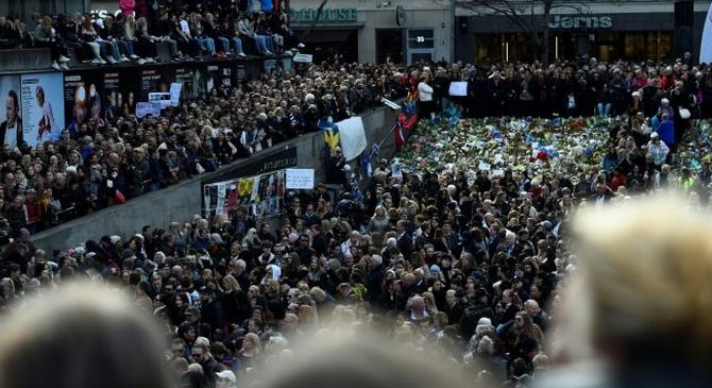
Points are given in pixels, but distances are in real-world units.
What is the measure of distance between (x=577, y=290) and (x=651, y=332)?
0.14m

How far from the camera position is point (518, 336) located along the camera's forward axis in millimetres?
14953

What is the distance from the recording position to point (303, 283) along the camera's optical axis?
1797cm

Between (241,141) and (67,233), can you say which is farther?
(241,141)

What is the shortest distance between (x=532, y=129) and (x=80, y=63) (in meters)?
12.5

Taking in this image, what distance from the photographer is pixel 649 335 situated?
2.20 m

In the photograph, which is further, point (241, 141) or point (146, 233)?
point (241, 141)

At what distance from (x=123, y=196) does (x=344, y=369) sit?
2685 cm

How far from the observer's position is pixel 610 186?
1173 inches

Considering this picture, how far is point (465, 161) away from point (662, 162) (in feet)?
23.8

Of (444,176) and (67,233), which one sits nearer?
(67,233)

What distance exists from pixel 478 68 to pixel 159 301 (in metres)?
27.4

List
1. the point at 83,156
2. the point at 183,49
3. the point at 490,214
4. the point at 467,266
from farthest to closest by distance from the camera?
the point at 183,49
the point at 83,156
the point at 490,214
the point at 467,266

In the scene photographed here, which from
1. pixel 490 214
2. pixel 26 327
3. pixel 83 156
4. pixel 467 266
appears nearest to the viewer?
pixel 26 327

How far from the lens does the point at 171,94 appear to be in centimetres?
3636

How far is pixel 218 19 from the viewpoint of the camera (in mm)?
42932

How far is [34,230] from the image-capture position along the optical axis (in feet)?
84.3

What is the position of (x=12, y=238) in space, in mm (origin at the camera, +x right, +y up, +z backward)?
(-5119, -665, -23246)

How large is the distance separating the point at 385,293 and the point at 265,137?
16555mm

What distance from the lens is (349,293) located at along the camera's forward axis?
58.3ft

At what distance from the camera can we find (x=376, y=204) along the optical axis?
100 ft

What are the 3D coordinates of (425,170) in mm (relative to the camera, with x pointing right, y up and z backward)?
(1703, 572, -38185)

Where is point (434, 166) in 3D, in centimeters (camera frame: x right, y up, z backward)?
(196, 69, -3906)
